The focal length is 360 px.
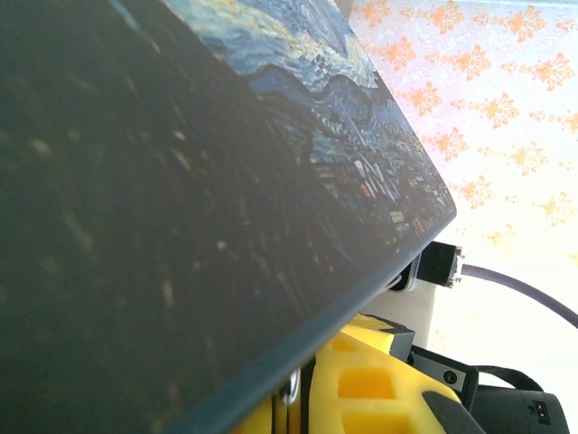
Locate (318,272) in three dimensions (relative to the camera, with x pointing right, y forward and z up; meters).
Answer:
(0.006, 0.068, -0.010)

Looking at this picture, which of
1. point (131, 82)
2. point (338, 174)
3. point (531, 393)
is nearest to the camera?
point (131, 82)

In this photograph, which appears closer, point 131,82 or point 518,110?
point 131,82

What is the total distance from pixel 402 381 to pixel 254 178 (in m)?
0.046

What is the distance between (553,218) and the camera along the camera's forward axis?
1.896ft

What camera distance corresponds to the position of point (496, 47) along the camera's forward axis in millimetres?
594

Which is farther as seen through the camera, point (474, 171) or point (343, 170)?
point (474, 171)

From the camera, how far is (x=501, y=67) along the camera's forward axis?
0.592m

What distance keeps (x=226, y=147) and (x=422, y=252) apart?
162 millimetres

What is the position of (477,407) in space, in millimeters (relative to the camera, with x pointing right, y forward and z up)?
(113, 207, -111)

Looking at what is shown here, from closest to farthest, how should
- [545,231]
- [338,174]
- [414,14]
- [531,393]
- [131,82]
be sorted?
[131,82], [338,174], [531,393], [545,231], [414,14]

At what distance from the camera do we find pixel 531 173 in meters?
0.585

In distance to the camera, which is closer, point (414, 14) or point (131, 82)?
point (131, 82)

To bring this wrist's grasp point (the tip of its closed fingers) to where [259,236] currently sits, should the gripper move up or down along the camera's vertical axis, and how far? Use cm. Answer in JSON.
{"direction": "up", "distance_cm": 3.2}

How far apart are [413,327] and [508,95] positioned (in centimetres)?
56.2

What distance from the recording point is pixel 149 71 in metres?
0.056

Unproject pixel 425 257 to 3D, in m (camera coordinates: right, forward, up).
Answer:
(0.078, 0.195, -0.022)

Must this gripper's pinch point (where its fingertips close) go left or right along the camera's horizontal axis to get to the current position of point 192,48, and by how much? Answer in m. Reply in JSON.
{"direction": "left", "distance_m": 0.018}

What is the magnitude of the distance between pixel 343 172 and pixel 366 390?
0.161 ft

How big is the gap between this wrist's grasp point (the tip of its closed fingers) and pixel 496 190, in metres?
0.628

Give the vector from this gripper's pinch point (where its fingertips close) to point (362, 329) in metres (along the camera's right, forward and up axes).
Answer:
(0.026, 0.028, -0.004)

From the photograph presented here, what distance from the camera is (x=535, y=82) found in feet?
1.899

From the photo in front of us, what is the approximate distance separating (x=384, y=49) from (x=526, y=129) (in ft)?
0.922

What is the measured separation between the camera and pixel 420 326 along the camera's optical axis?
0.655ft

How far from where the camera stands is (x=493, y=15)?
593mm

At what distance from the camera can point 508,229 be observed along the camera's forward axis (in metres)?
0.598

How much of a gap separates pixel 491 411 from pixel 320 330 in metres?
0.201
